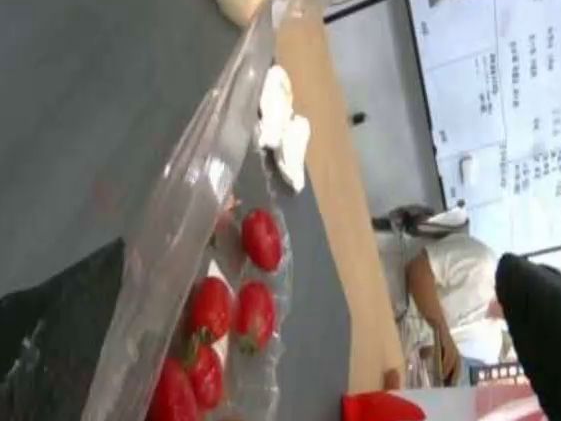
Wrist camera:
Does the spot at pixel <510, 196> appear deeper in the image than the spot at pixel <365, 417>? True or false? True
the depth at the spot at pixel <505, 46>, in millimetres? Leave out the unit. 2781
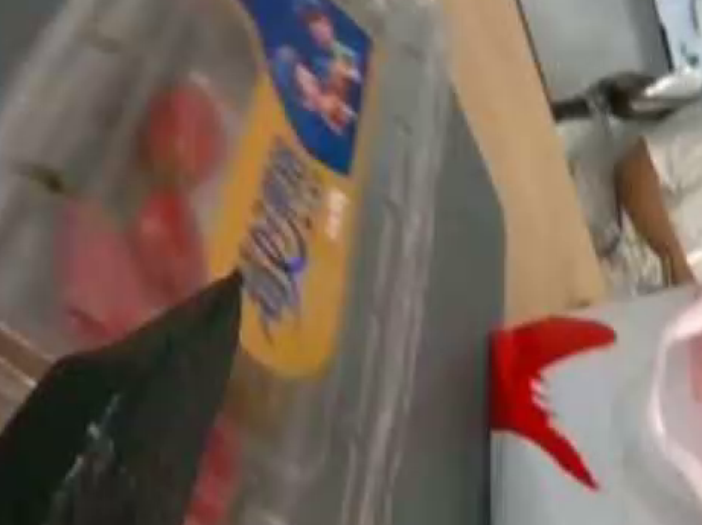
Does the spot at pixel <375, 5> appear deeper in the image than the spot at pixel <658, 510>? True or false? True
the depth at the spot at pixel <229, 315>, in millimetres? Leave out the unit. 127
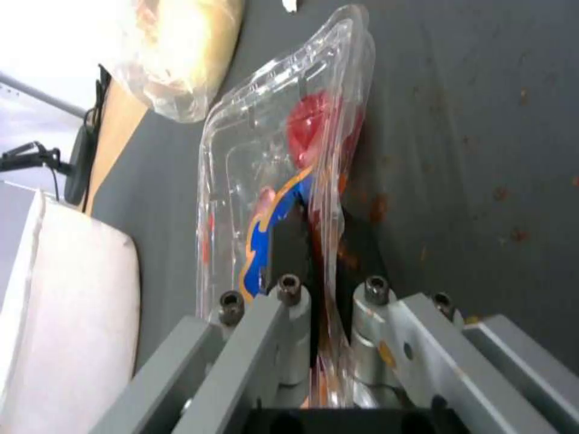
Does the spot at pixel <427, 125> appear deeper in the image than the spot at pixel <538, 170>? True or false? True
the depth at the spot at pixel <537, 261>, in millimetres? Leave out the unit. 83
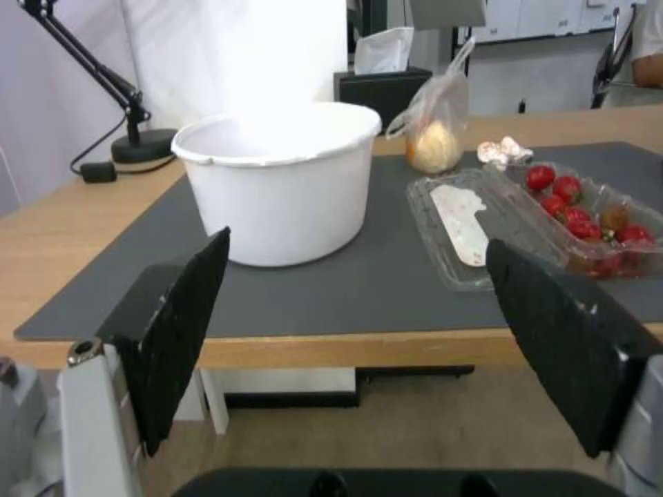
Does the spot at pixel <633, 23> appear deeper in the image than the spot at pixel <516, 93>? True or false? False
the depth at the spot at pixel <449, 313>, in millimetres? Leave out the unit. 274
